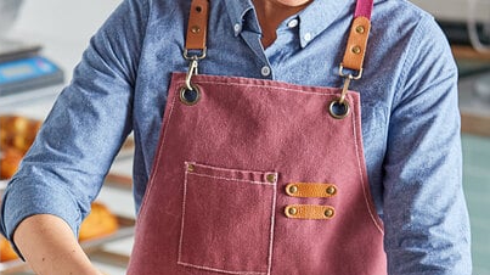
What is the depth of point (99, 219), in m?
5.76
